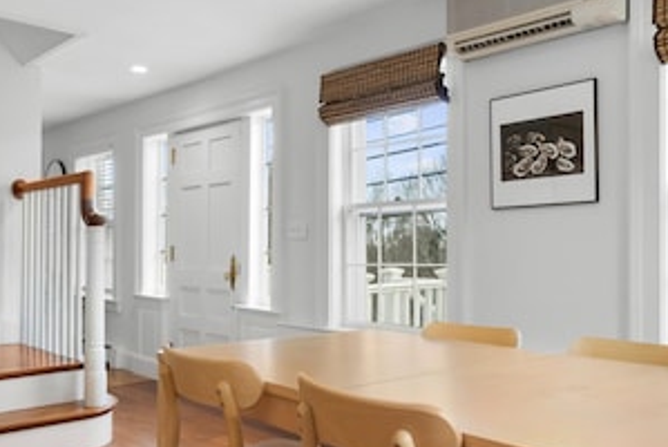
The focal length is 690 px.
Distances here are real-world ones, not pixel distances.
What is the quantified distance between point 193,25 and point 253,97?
31.6 inches

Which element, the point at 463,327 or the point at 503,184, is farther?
the point at 503,184

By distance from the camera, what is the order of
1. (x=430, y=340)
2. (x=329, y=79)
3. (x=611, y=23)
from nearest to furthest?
1. (x=430, y=340)
2. (x=611, y=23)
3. (x=329, y=79)

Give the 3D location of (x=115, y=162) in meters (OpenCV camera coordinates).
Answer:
(-2.03, -0.56, 6.46)

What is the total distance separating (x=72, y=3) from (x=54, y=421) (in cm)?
227

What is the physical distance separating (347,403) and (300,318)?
321 centimetres

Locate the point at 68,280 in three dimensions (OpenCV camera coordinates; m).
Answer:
(-1.58, 0.34, 4.09)

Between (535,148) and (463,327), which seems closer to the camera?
(463,327)

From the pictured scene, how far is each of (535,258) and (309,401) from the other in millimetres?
2084

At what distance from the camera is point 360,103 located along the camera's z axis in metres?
4.02

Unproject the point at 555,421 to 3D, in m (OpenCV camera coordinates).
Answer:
(0.42, 0.37, 1.28)

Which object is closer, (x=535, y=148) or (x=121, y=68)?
(x=535, y=148)

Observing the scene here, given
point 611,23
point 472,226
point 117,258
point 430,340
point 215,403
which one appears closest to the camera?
point 215,403

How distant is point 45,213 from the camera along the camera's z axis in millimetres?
4436

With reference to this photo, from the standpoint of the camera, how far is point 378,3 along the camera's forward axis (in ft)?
12.9

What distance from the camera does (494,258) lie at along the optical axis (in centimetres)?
339

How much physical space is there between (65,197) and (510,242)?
263 centimetres

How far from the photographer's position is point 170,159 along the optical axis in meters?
5.76

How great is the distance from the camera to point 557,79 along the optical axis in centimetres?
318

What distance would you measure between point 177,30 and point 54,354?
2121mm

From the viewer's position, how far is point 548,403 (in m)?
1.43

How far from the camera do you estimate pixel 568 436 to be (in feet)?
3.86

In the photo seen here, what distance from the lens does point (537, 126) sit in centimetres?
323
